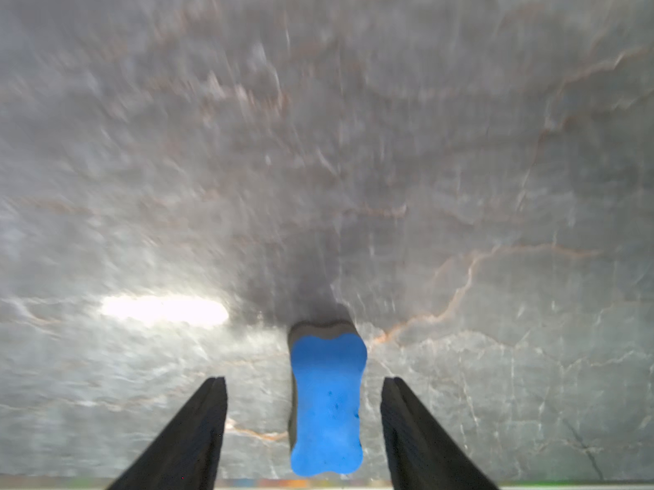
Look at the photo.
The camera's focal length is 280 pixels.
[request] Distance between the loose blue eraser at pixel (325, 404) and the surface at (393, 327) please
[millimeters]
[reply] roughly 56mm
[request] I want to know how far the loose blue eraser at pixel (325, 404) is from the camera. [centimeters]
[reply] The camera is 14.0cm from the loose blue eraser at pixel (325, 404).
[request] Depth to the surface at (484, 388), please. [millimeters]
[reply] Its depth is about 188mm.
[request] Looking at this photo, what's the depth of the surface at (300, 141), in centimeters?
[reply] Estimated at 14.1cm.
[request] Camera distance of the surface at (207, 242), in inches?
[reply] The surface at (207, 242) sits about 5.5in away.
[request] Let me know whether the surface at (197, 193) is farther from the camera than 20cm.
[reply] No.
